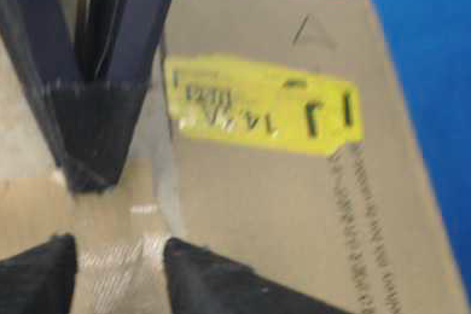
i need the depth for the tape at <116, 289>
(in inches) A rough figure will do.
7
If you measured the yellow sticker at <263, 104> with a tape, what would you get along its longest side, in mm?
59
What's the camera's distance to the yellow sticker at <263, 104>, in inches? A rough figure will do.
9
